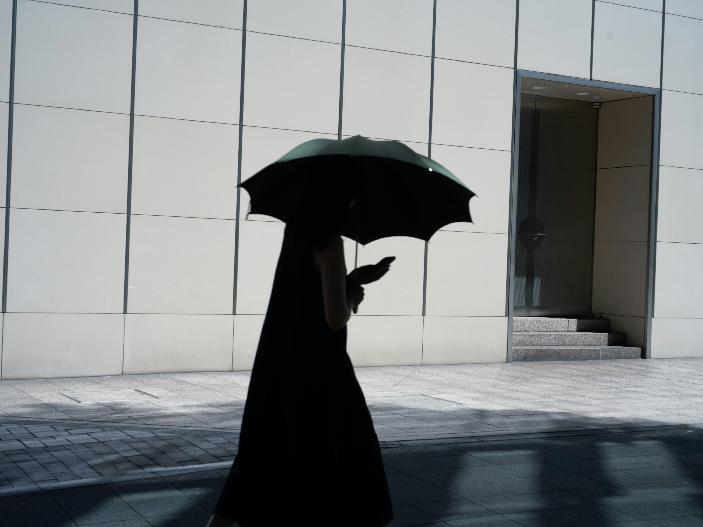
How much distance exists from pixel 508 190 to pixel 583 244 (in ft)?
10.2

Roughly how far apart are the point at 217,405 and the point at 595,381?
5.11m

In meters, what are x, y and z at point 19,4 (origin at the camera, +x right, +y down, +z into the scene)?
(-3.86, -3.02, 9.07)

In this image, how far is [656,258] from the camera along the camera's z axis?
13063mm

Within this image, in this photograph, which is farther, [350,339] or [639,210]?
[639,210]

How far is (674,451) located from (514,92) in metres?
7.27

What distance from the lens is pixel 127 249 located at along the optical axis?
958 cm

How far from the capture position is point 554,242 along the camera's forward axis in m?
14.0

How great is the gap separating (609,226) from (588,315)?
5.46 feet

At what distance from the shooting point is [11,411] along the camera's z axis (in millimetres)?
7091

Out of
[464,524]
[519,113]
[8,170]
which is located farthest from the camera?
[519,113]

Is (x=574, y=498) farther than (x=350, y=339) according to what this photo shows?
No

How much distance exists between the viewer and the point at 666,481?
511 cm

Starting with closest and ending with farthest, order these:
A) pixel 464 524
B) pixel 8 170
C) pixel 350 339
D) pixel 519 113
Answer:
pixel 464 524
pixel 8 170
pixel 350 339
pixel 519 113

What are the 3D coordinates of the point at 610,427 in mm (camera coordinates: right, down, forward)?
(2314, 1464, 6946)

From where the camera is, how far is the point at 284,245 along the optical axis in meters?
3.01

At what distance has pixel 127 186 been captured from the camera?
31.4 feet

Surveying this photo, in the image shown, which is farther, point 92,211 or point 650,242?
point 650,242

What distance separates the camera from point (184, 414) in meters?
7.14

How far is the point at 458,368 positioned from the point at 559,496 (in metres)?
6.46

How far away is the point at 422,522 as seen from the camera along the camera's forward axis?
4132 mm

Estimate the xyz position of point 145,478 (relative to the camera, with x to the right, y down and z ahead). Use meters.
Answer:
(-1.26, 1.32, 4.76)

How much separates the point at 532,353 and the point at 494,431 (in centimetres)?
590
